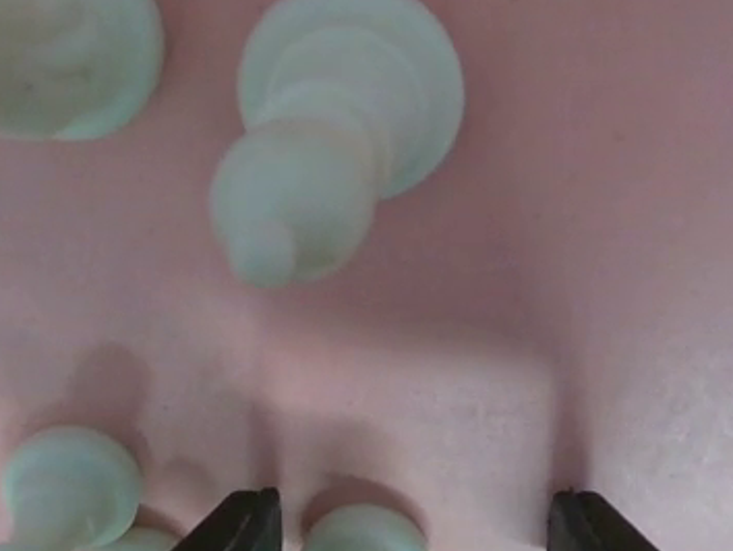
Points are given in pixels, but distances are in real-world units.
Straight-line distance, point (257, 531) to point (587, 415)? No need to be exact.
4 centimetres
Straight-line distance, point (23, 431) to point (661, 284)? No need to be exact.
7 centimetres
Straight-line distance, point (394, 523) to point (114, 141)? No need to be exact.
5 centimetres
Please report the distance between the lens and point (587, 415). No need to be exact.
9 centimetres
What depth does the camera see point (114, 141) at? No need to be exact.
8 centimetres
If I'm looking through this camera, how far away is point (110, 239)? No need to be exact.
9 centimetres
